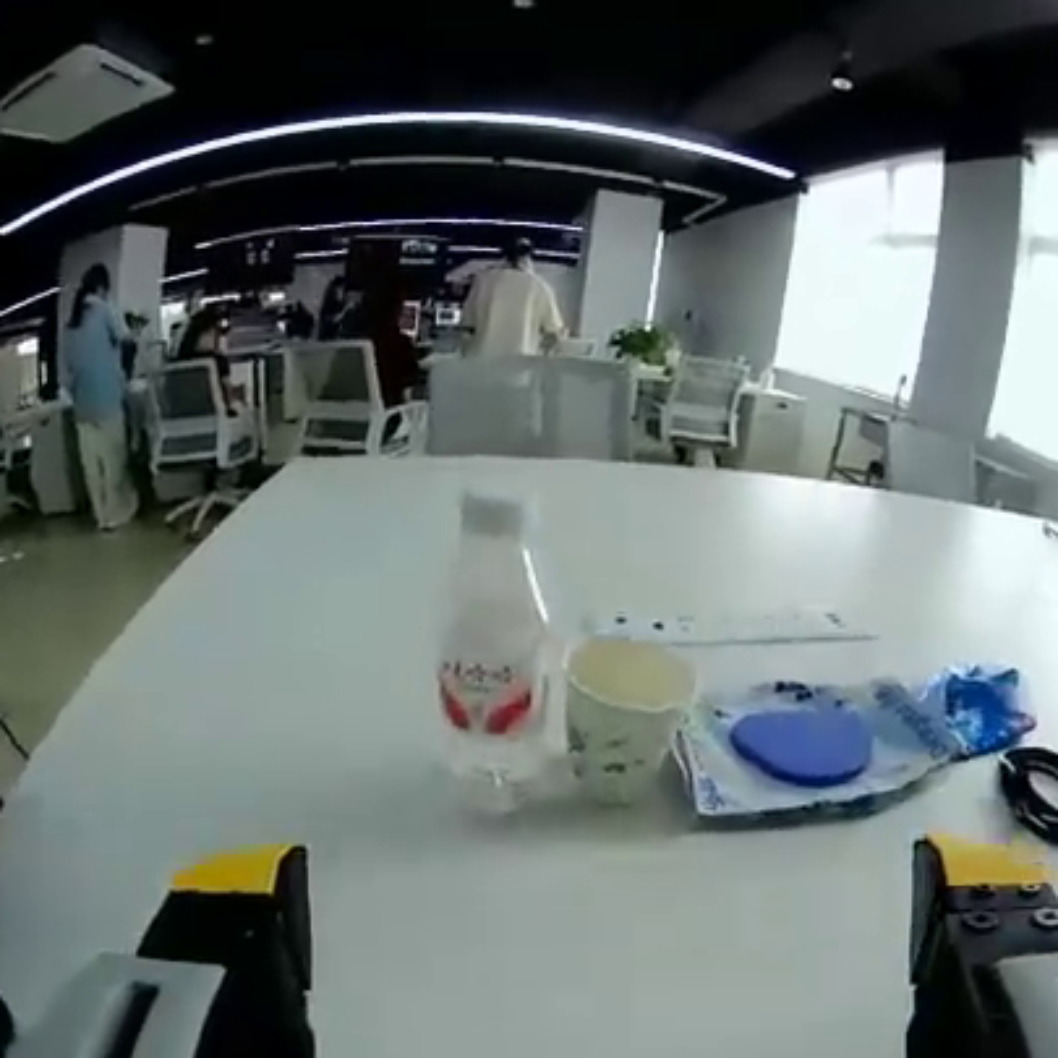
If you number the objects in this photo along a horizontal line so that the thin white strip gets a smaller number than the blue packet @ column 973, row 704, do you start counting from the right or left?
left
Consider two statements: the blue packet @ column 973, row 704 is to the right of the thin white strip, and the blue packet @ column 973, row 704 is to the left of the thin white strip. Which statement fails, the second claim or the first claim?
the second claim
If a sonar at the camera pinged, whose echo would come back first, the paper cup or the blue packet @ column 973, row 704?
the paper cup
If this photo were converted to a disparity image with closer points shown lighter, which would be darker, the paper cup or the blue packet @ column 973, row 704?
the blue packet
